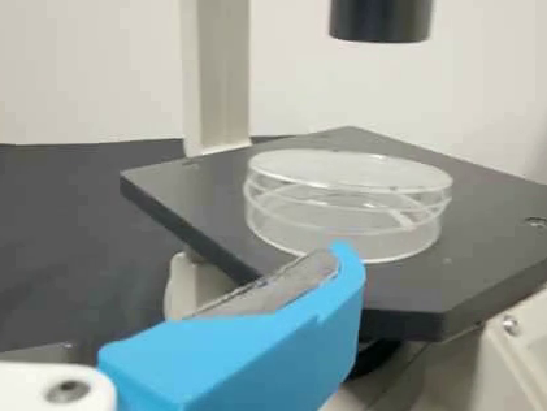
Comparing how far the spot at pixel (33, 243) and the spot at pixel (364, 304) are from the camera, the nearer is the spot at pixel (364, 304).
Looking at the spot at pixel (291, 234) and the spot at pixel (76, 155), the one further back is the spot at pixel (76, 155).
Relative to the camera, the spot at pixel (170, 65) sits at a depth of 1.006 metres.
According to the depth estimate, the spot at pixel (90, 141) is 1.036 metres from the camera.
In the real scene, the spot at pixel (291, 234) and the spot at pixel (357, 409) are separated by 0.095 metres, point to point.
